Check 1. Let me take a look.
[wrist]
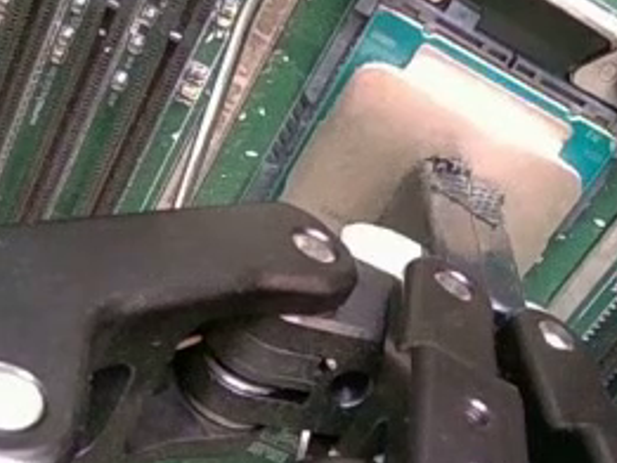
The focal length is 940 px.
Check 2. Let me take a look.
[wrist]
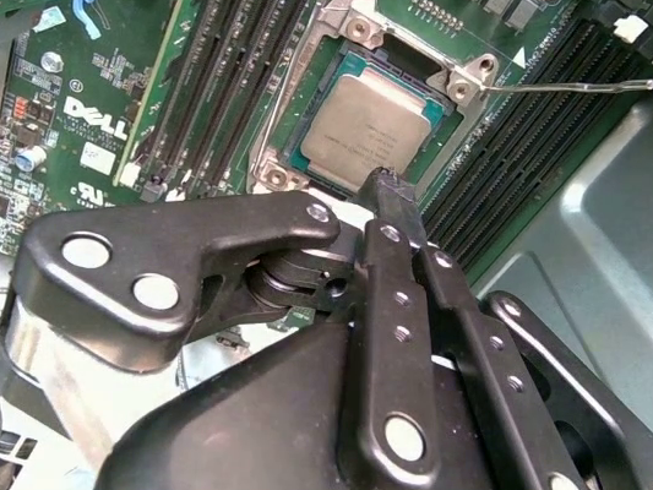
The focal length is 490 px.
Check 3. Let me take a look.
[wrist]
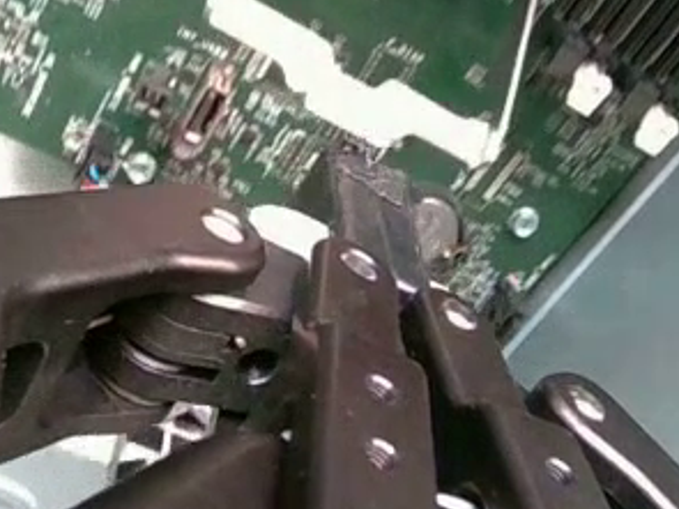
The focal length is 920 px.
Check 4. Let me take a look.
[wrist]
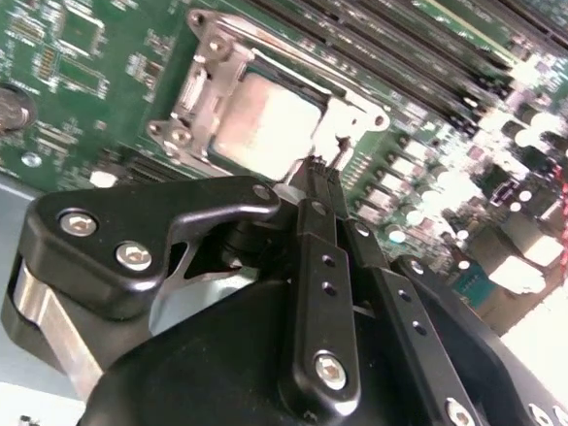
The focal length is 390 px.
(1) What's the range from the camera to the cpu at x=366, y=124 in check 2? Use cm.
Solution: 19.1
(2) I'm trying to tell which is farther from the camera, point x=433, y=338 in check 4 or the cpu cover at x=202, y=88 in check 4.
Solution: cpu cover at x=202, y=88 in check 4
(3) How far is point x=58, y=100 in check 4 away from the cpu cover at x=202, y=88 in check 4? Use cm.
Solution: 7.2
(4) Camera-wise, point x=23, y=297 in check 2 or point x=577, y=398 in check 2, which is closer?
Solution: point x=23, y=297 in check 2
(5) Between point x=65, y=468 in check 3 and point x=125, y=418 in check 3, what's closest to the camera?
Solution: point x=125, y=418 in check 3
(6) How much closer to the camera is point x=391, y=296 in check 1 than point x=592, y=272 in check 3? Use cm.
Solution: 12.1
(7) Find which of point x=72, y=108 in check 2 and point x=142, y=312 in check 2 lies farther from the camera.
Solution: point x=72, y=108 in check 2
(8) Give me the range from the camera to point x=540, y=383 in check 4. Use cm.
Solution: 9.0
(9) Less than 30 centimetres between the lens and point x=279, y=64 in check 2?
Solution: yes
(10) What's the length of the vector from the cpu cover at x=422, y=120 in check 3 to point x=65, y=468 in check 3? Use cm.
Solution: 9.5
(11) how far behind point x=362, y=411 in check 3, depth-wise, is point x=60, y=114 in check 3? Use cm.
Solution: 13.0
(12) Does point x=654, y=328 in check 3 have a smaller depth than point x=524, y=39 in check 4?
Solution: no
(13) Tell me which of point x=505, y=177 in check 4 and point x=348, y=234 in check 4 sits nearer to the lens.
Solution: point x=348, y=234 in check 4
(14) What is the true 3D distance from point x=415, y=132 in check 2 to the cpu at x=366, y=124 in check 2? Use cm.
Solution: 2.0
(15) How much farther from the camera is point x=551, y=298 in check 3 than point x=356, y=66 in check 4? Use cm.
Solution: 8.0
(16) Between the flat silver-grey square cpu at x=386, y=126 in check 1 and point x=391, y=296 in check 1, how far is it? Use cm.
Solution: 3.6
